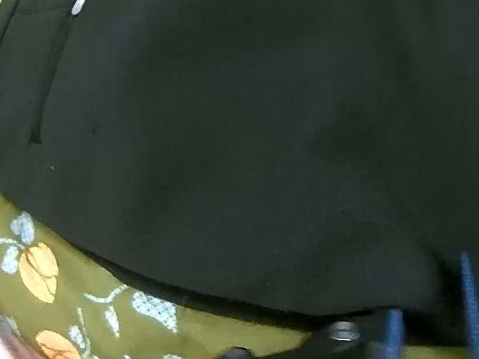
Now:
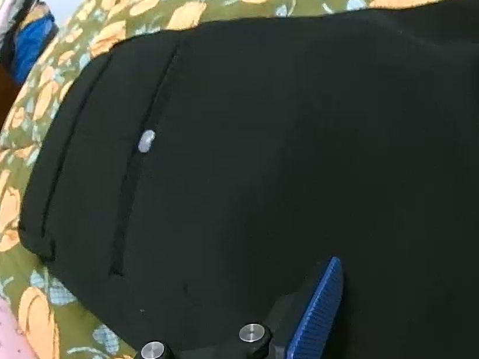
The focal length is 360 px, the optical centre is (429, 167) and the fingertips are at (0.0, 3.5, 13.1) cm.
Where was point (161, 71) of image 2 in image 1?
out of view
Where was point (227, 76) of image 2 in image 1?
out of view
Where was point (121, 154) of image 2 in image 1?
[54, 21]
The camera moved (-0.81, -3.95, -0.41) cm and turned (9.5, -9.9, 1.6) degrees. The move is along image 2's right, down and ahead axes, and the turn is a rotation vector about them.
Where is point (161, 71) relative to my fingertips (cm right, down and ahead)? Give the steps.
In image 1: out of view, so can't triangulate
Depth ≈ 15.1 cm
Right of the camera ≈ -14.6 cm
Down from the camera ≈ -5.2 cm
From the fingertips = (right, down, depth) - fingertips = (-14.6, -5.2, 15.1) - (0.0, 3.5, 13.1) = (-14.6, -8.7, 2.0) cm
Between the fingers? no
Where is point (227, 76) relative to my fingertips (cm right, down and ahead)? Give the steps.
In image 1: out of view, so can't triangulate
Depth ≈ 15.3 cm
Right of the camera ≈ -10.0 cm
Down from the camera ≈ -4.5 cm
From the fingertips = (right, down, depth) - fingertips = (-10.0, -4.5, 15.3) - (0.0, 3.5, 13.1) = (-10.0, -8.0, 2.2) cm
Between the fingers? no
